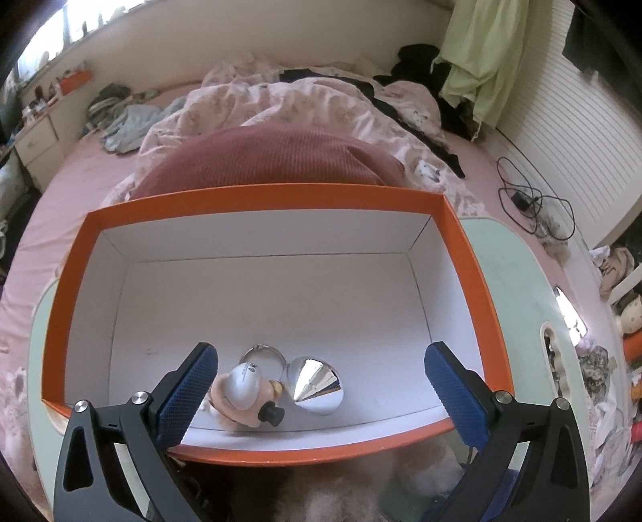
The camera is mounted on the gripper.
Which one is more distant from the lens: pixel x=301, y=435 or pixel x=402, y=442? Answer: Pixel x=301, y=435.
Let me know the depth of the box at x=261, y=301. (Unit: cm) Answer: About 15.5 cm.
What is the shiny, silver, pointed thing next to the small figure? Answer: It is a smooth metallic cone.
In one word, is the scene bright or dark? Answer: Bright
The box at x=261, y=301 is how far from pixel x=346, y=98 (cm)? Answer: About 45.5 cm.
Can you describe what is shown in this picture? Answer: A robot gripper with two dark fingers reaches toward an orange-rimmed box holding a few small items, set on a pale green surface in front of an unmade pink bed.
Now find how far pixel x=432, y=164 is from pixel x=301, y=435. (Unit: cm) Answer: About 49.2 cm.
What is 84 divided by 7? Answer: 84 divided by 7 is 12.
